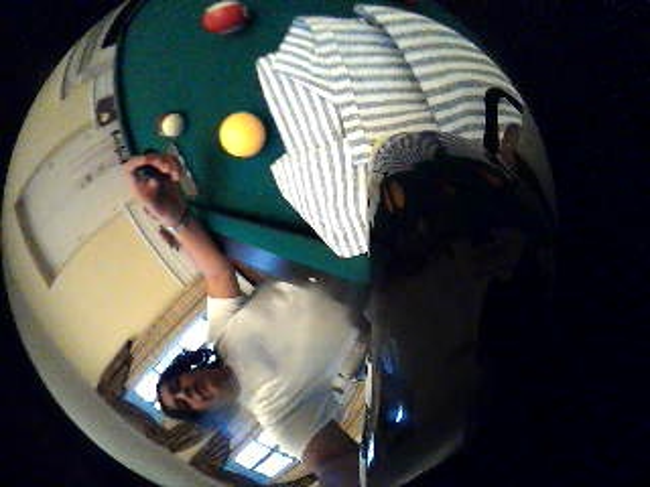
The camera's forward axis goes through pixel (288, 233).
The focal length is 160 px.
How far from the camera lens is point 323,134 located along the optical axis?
0.462 ft

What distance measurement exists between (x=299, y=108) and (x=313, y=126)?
0.082 ft

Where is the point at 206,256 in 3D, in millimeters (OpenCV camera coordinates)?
(-207, 60, 366)

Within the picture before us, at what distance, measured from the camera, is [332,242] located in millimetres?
195

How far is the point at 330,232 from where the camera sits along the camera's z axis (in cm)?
19.1

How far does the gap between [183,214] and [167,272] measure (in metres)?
2.40

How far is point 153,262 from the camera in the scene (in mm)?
1808

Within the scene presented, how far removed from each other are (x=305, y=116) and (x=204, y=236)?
327mm

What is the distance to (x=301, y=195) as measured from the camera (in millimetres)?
186

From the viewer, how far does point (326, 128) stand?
0.14 metres

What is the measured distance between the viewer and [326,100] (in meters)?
0.12

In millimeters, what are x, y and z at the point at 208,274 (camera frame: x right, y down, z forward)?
(-229, 121, 412)

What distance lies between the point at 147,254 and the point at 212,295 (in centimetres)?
221.7

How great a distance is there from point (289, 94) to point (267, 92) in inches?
1.24

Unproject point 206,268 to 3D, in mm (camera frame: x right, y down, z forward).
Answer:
(-223, 98, 392)

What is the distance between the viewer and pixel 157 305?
169.6cm

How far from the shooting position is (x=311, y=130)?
0.475 ft

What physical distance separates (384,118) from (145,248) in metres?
2.72
